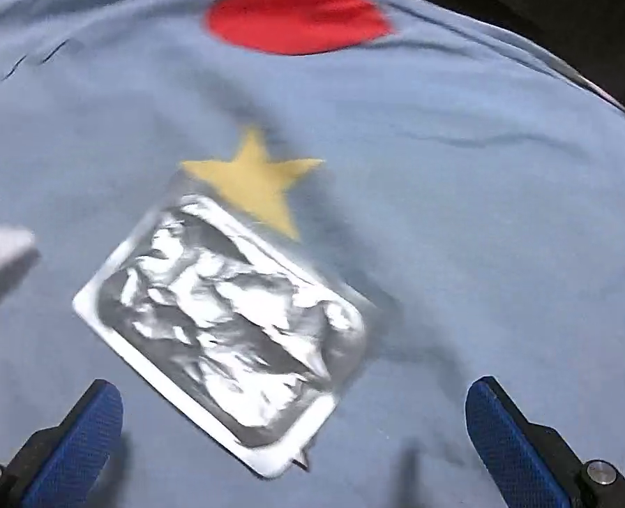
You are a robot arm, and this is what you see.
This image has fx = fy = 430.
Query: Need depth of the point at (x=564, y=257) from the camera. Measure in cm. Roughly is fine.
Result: About 17cm
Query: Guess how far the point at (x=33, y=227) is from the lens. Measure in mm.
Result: About 151mm
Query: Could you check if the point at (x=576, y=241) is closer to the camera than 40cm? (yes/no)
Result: Yes
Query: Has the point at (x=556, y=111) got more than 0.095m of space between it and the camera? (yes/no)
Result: Yes
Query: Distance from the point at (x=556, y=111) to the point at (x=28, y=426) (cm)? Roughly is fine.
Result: About 28cm
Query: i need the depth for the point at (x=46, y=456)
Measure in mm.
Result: About 70mm
